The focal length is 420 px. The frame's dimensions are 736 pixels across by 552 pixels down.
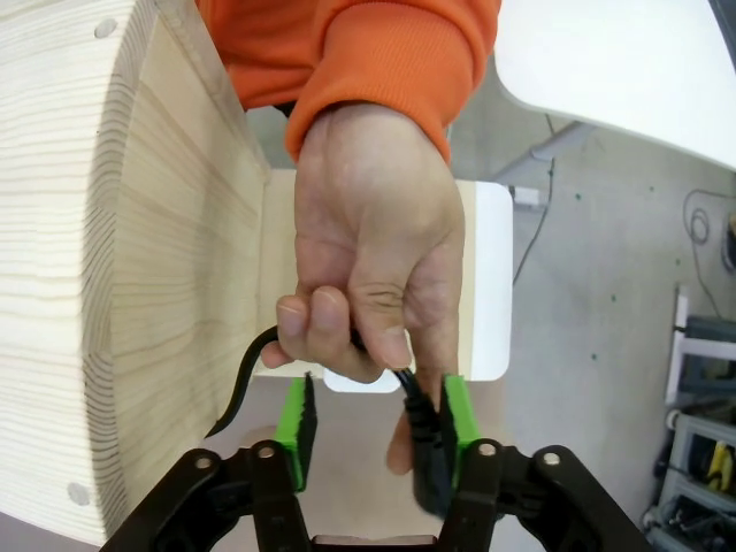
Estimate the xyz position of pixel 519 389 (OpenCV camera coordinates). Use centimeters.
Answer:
(53.4, 36.6, 138.5)

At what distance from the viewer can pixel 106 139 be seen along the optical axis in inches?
3.86

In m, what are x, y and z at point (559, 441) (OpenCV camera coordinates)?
(0.725, 0.588, 1.396)

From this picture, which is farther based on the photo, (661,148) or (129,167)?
(661,148)

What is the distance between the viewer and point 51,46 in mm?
90

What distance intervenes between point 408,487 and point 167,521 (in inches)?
16.48

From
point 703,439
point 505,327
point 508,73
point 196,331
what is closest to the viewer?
point 196,331

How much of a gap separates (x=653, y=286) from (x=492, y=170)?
860 millimetres

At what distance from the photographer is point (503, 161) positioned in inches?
54.79

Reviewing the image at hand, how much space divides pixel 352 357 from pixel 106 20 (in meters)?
0.163

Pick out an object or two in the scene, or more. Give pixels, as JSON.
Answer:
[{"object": "black plug", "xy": [428, 450]}, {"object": "cable", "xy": [236, 392]}]

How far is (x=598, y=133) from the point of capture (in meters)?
1.454

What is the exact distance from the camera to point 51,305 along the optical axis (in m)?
0.092

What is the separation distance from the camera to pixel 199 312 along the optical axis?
20.5 cm

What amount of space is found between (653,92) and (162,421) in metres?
0.746

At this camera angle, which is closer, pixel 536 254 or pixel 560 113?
pixel 560 113

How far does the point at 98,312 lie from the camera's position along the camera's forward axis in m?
0.103

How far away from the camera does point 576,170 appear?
1434 millimetres
